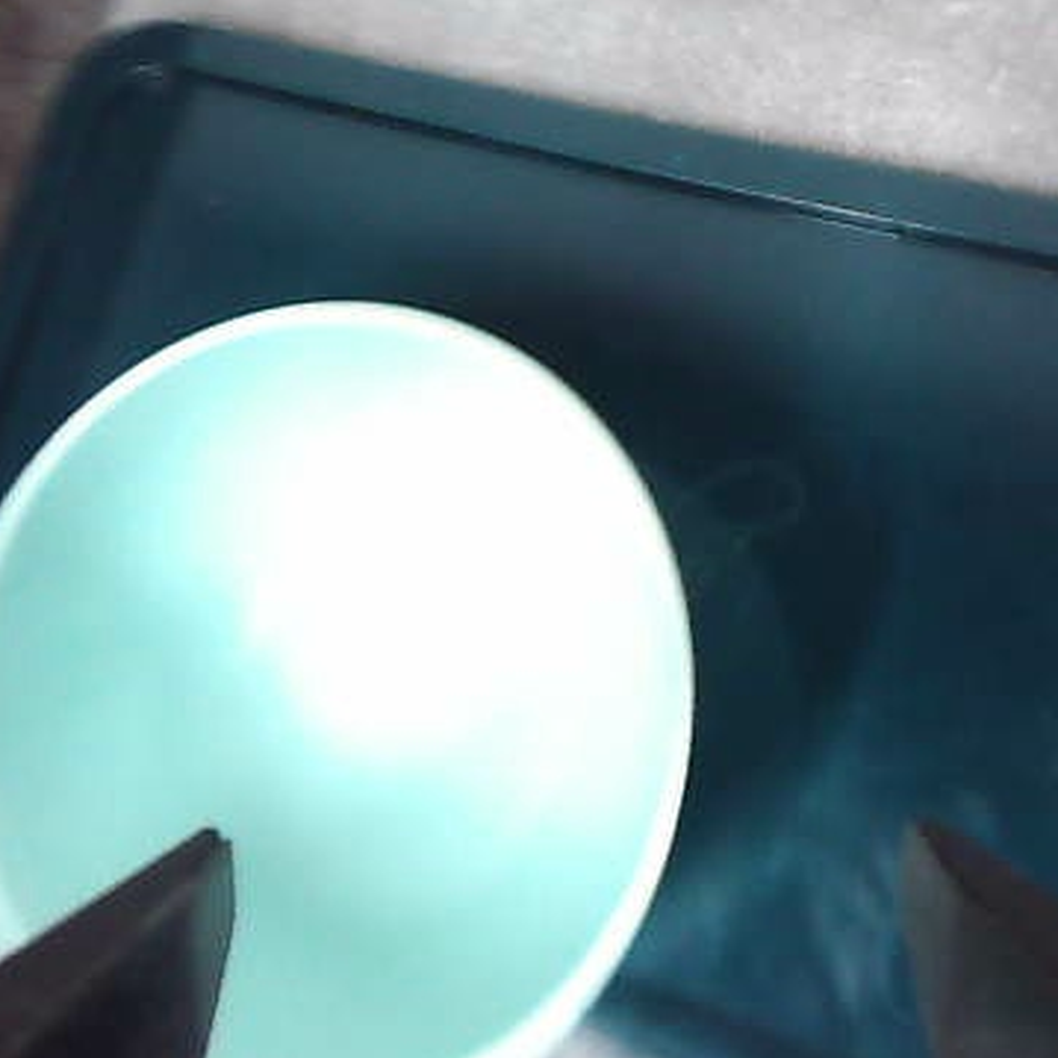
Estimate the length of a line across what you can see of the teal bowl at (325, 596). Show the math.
True span ~ 12.3 cm
Edge pixels: (39, 451), (608, 977)
Span in pixels = sqrt((608 - 39)**2 + (977 - 451)**2) = 775 px
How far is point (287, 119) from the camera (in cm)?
27.5
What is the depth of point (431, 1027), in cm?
19.9
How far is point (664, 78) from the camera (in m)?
0.257
